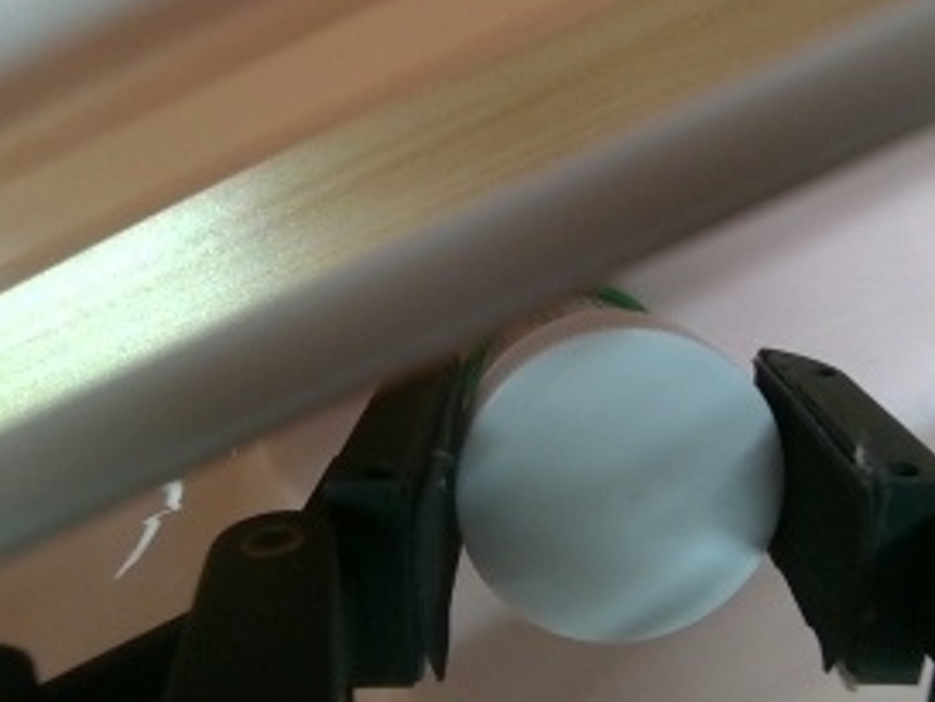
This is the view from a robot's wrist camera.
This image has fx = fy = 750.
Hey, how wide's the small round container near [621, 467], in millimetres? 40
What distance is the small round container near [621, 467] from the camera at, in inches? 3.4
